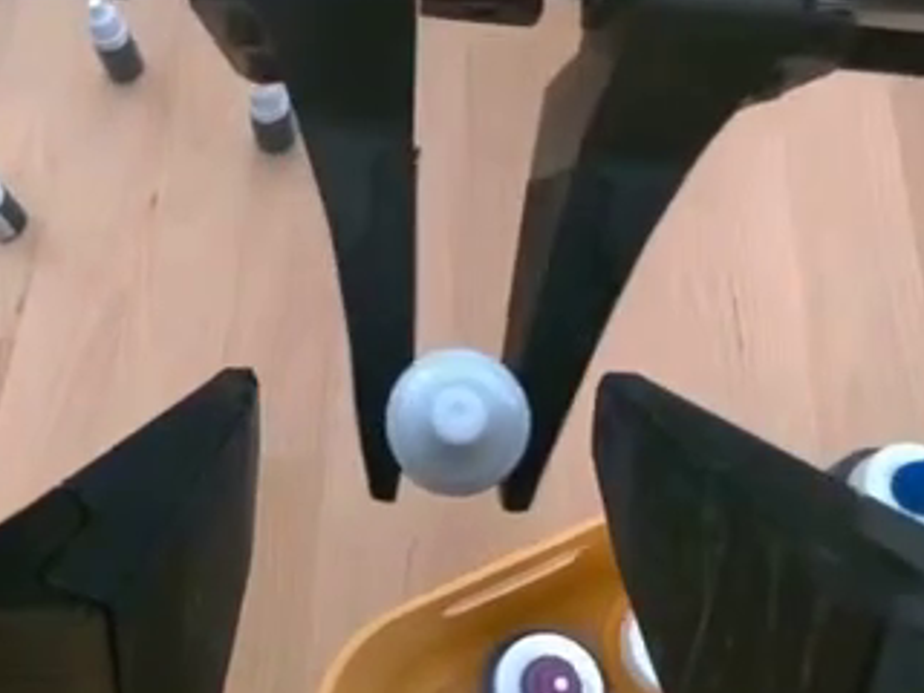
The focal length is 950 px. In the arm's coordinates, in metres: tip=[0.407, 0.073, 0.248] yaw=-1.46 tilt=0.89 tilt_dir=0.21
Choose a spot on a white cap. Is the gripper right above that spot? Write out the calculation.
White cap: at (454, 425)
Spot straight below the gripper: (433, 457)
Gap right in the picture ≈ 0.002 m
Gap up in the picture ≈ 0.003 m
Picture right, in the arm's axes = (cos(yaw), sin(yaw)) = (cos(-1.46), sin(-1.46)) = (0.111, -0.994)
Picture up, in the arm's axes = (-sin(yaw), cos(yaw)) = (0.994, 0.111)
Move = gap right × picture right + gap up × picture up = 0.002 × (0.111, -0.994) + 0.003 × (0.994, 0.111) = (0.003, -0.002) m
New position = tip + move = (0.407, 0.073) + (0.003, -0.002) = (0.410, 0.071) m
Distance to move = √(0.003² + (-0.002)²) = 0.004 m
Lined up (within 0.02 m)? 0.004 < 0.02, so yes
